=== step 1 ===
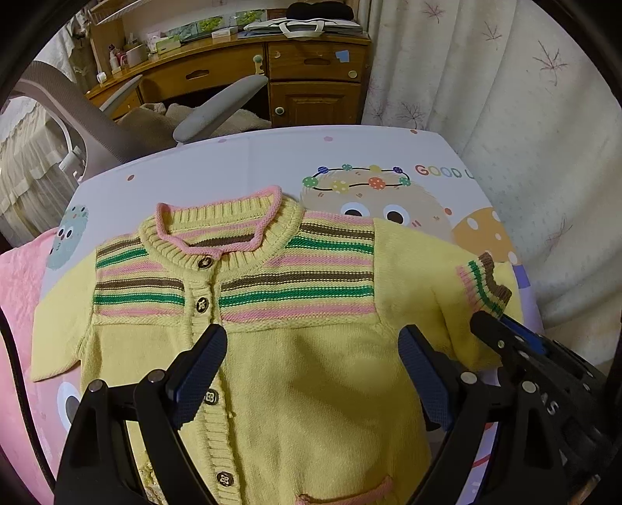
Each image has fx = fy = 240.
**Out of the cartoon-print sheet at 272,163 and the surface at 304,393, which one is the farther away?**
the cartoon-print sheet at 272,163

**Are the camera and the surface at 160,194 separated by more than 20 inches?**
no

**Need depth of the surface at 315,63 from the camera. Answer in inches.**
24 inches

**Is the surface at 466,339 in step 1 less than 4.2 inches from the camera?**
no

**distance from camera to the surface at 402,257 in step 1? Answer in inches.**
8 inches

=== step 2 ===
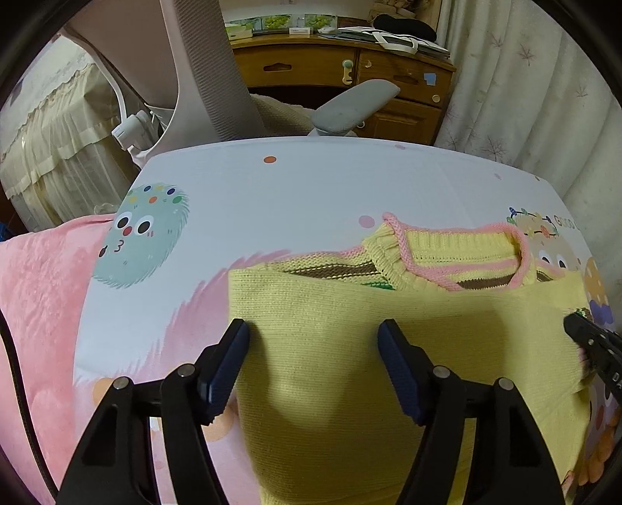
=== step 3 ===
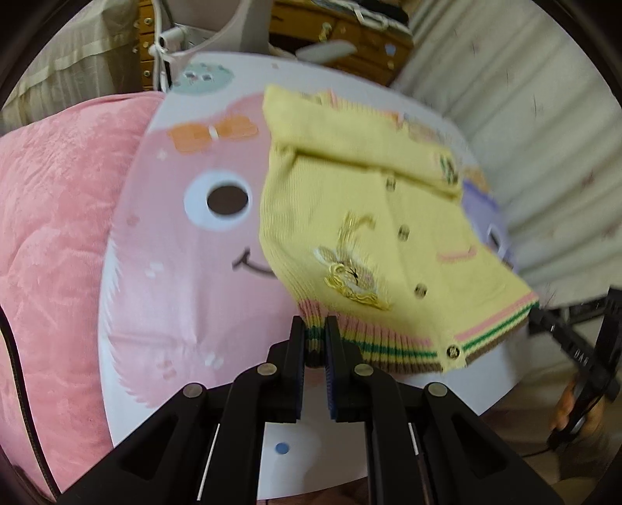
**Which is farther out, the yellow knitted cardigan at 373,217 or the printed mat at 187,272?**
the yellow knitted cardigan

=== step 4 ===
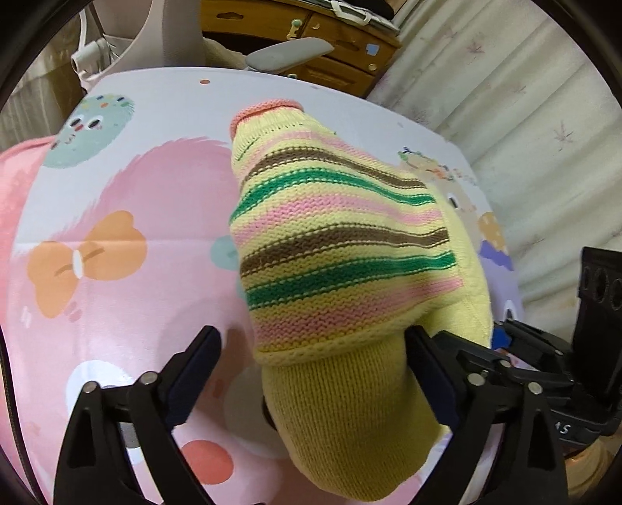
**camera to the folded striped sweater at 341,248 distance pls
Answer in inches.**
3 inches

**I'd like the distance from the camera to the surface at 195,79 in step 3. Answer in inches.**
10 inches

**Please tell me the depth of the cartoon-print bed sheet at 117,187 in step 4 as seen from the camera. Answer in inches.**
5 inches

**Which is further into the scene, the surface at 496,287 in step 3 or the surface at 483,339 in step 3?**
the surface at 496,287 in step 3

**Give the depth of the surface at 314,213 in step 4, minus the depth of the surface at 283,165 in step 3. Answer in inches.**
-6 inches

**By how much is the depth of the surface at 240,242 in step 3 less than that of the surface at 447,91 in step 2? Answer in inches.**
14 inches

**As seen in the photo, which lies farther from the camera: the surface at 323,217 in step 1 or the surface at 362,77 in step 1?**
the surface at 362,77 in step 1

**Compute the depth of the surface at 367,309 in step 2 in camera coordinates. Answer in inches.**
5 inches

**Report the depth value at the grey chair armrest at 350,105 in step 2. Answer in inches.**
11 inches

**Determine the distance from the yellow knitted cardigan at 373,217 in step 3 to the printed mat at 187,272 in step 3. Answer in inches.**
8 inches

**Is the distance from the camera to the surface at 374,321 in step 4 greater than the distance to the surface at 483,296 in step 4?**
no

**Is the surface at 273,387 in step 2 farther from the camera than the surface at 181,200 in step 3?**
no

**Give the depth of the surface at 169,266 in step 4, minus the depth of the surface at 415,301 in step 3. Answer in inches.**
-4 inches

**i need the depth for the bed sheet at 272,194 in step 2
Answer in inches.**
8 inches

